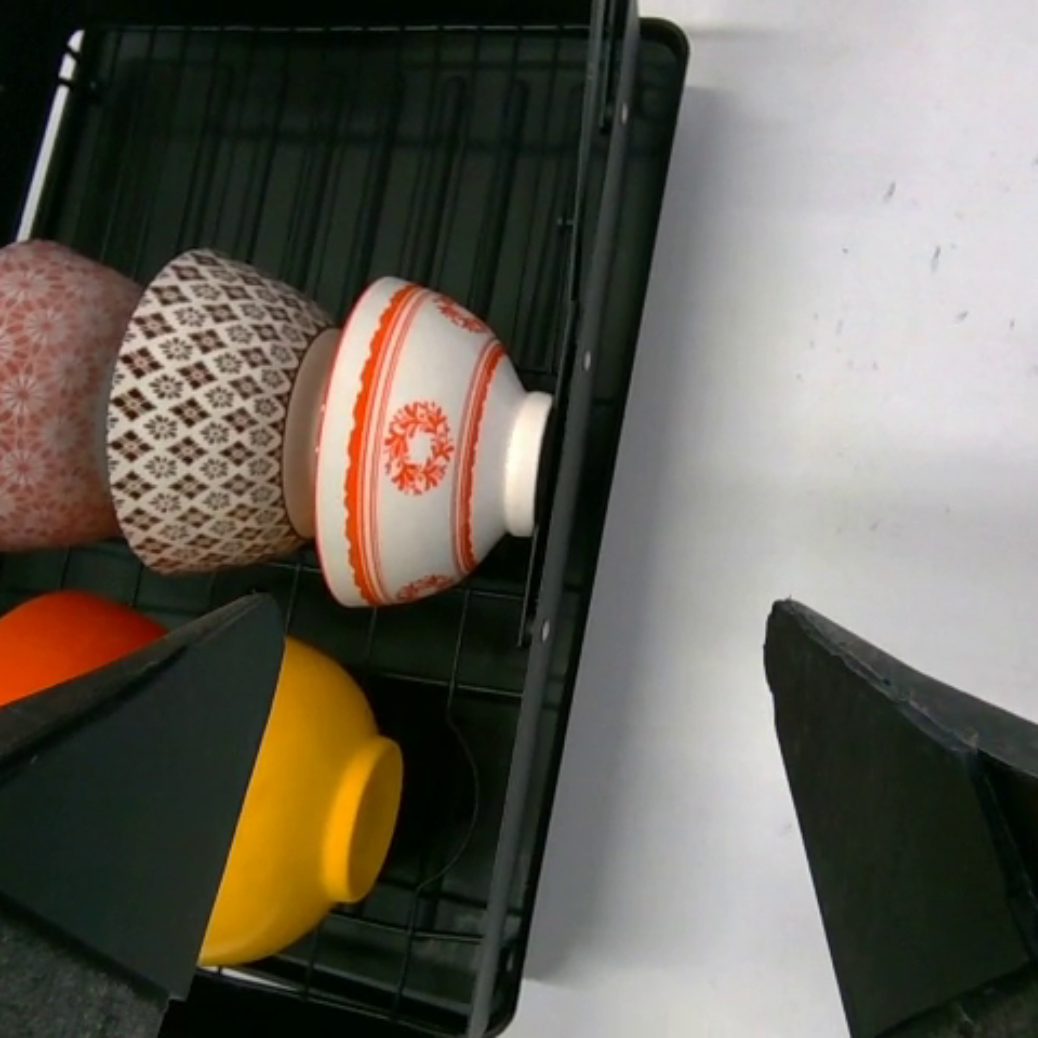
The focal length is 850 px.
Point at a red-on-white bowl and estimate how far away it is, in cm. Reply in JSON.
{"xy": [431, 427], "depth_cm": 25.0}
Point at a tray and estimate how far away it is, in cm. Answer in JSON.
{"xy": [470, 150], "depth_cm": 38.4}
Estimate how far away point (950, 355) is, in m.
0.363
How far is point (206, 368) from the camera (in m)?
0.256
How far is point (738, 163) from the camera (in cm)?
39.3
